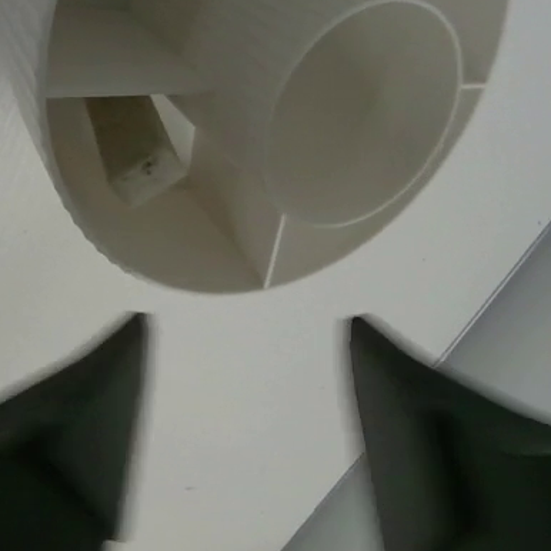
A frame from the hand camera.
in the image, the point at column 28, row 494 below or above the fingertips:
below
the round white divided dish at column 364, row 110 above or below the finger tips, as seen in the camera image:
above
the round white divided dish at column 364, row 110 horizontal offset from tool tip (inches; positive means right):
1.5
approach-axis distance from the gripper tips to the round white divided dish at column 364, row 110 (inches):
2.6
